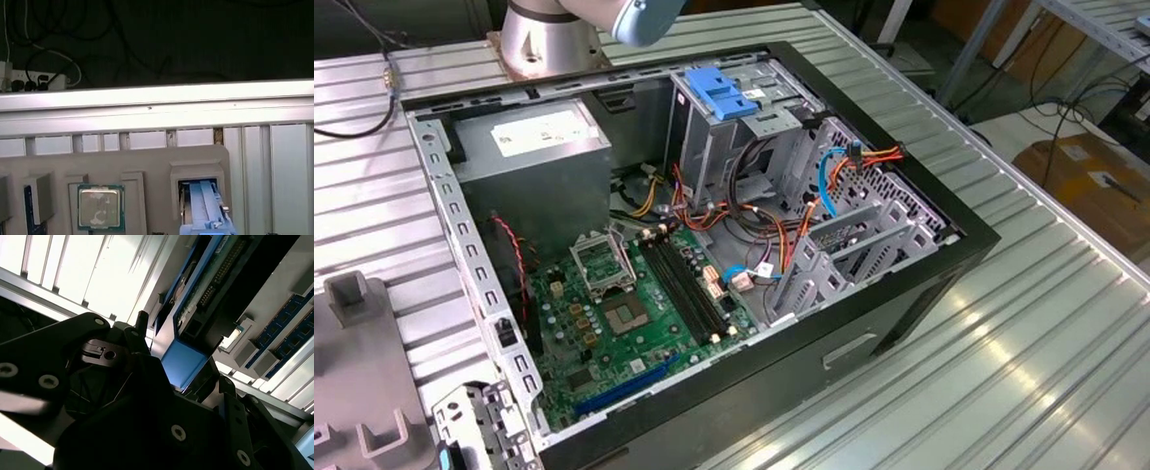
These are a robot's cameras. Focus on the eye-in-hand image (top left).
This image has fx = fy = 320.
Q: What would you say the width of the processor chip at [99, 206] is?
A: 36 mm
Q: How much is the distance from the processor chip at [99, 206] to the disk at [212, 218]?
A: 129 mm
